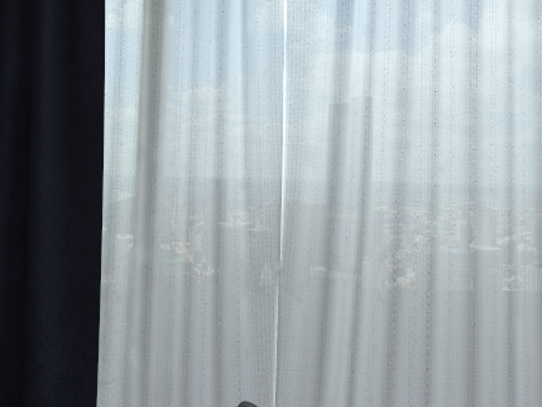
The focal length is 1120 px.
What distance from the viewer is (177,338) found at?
12.7 feet

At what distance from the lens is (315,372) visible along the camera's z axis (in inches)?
149

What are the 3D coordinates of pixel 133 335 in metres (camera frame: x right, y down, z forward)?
(-0.47, 0.45, 3.90)

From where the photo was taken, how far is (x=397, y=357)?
12.4ft

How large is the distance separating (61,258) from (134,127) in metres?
0.52

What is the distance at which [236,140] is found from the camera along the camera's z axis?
12.9ft

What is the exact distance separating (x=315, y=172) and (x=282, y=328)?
1.81 feet

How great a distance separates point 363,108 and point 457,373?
97 cm

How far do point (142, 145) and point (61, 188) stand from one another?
0.31 meters

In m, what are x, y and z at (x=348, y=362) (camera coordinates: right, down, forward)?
(0.26, 0.54, 3.81)

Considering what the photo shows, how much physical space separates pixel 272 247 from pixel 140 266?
45 cm

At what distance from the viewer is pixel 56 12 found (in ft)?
12.9

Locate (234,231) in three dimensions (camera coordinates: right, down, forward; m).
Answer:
(-0.12, 0.10, 3.91)

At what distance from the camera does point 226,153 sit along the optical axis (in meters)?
3.88

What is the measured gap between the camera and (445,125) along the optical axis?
3891 mm

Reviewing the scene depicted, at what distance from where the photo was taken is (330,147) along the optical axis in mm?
3842

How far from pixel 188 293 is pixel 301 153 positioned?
615 mm

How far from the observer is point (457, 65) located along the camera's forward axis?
12.8ft
